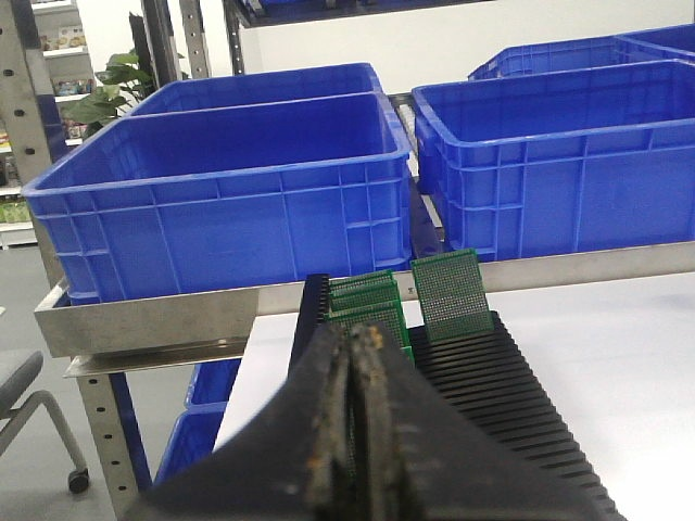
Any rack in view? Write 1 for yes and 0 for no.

1

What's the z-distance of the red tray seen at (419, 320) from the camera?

I can't tell, because I don't see any red tray.

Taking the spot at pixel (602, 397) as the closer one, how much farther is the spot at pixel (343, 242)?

0.183 m

